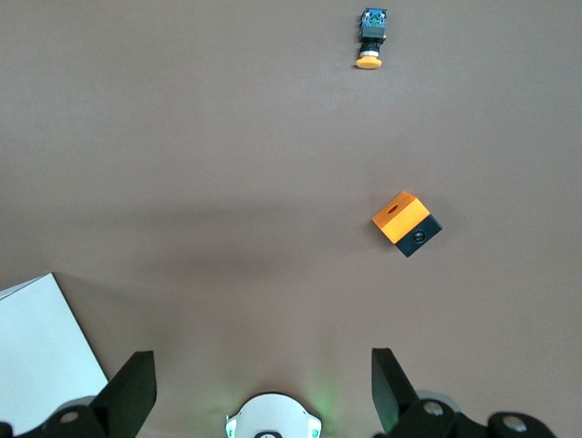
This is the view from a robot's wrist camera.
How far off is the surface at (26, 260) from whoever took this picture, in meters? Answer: 0.663 m
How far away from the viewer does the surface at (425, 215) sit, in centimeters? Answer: 55.7 cm
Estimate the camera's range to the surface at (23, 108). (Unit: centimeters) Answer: 60.4 cm
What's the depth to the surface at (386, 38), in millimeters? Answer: 571 mm
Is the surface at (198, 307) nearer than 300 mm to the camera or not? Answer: No
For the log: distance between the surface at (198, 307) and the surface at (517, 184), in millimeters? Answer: 596 mm
